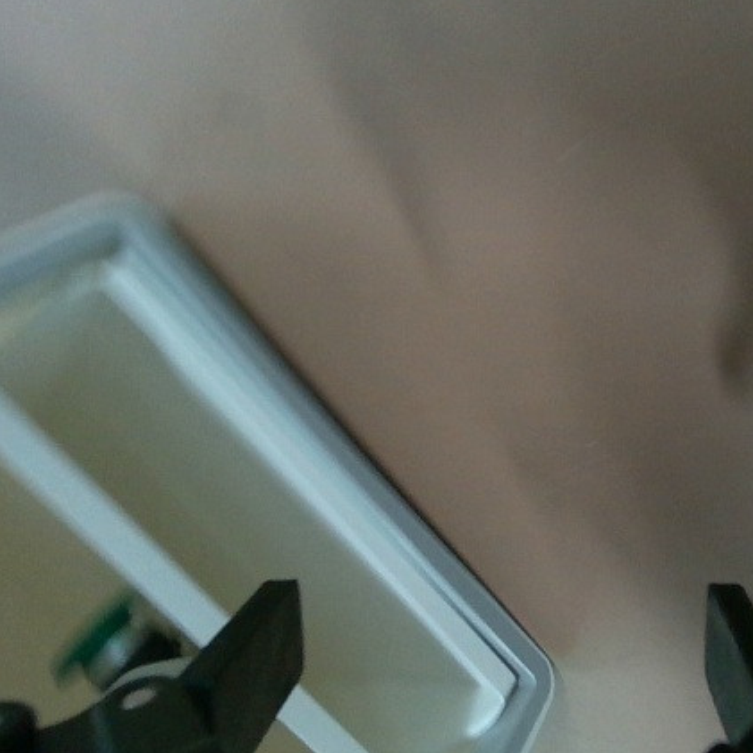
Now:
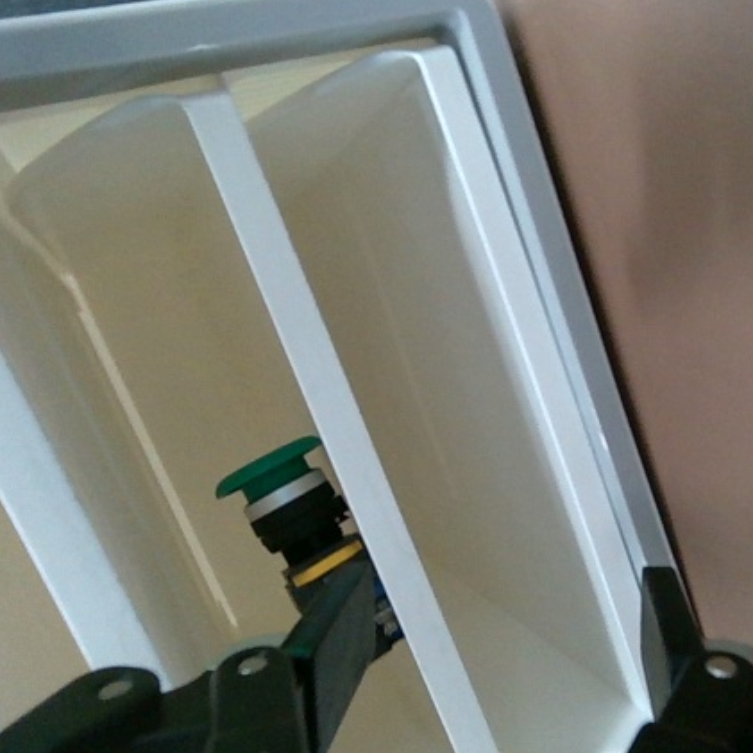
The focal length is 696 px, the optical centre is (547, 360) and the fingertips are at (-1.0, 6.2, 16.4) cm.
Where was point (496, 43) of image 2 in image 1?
[166, 237]
